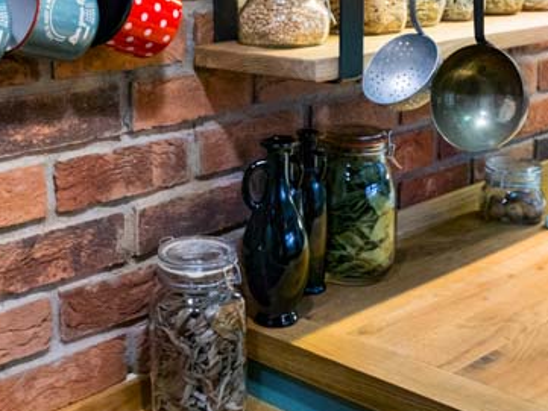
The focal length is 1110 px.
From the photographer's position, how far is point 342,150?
60.9 inches

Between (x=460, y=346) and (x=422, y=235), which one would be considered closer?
(x=460, y=346)

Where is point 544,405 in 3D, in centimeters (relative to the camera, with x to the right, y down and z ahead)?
(29, 22, 121)

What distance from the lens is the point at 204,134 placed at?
1.45 m

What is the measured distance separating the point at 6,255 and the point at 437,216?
0.87 metres

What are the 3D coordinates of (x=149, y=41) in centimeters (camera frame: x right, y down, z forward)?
(-14, -19, 127)

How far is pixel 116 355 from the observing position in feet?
4.51

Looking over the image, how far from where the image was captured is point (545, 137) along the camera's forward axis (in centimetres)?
218

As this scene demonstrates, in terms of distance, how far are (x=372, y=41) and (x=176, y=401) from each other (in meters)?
0.50

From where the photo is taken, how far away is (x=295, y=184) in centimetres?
139

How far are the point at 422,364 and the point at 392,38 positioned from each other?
0.40 m

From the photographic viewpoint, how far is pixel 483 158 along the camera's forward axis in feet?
6.58

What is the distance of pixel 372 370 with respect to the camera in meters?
1.29

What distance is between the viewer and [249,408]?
140 cm

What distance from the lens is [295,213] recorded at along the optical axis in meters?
1.37

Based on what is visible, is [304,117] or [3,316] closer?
[3,316]

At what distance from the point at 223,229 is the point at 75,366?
294 millimetres

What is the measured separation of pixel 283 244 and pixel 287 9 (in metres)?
0.28

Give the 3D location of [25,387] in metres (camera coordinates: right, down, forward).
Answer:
(-0.29, 0.21, 1.27)

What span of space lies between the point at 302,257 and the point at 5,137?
398 mm

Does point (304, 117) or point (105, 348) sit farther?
point (304, 117)
